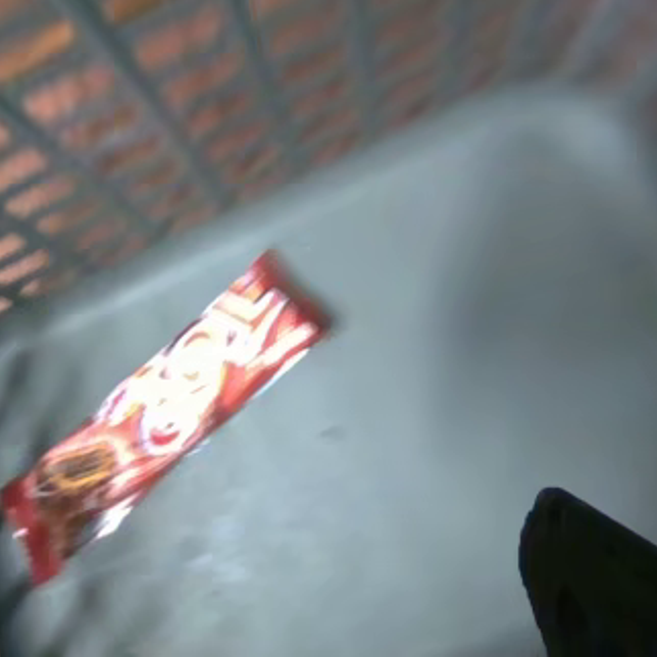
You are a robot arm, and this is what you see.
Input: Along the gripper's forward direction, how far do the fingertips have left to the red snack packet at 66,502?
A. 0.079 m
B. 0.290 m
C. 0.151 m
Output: C.
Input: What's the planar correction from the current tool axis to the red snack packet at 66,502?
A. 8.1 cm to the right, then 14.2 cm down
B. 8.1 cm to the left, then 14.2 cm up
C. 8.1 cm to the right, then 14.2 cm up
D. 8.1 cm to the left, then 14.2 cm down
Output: D.
